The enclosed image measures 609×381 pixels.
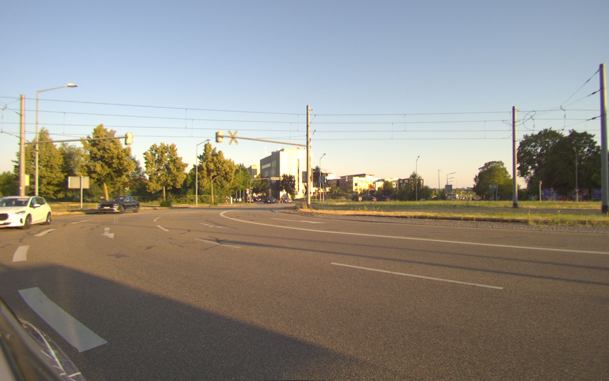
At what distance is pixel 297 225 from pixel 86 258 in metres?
8.52

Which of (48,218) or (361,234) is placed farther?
(48,218)

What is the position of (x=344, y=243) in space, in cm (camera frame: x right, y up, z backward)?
(132, -156, -930)

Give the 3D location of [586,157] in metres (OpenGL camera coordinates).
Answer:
(64.64, 7.05, -71.42)

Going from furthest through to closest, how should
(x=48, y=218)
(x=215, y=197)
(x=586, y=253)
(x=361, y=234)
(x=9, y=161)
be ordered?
(x=215, y=197)
(x=9, y=161)
(x=48, y=218)
(x=361, y=234)
(x=586, y=253)

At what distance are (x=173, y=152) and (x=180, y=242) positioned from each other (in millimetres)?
38866

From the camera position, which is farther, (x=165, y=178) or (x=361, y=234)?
(x=165, y=178)

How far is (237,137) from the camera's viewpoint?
25.8 meters

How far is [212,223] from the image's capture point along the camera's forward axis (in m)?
17.4

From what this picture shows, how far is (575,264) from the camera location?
21.1 feet

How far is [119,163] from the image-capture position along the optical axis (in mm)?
35005

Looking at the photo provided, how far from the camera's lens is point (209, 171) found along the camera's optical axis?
5483cm

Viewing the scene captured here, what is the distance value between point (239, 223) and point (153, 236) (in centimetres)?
493

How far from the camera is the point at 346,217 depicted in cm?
1803

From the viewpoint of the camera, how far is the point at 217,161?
5395 cm

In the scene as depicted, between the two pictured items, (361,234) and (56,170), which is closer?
(361,234)

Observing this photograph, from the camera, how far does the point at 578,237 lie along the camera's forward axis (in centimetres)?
987

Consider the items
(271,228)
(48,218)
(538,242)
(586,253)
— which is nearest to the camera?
(586,253)

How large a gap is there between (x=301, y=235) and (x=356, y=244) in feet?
8.72

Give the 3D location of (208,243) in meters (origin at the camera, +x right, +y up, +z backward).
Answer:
(-2.85, -1.66, -9.92)

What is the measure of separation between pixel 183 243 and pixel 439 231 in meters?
9.08

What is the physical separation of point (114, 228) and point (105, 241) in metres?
5.05

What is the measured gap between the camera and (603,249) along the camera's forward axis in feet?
26.2
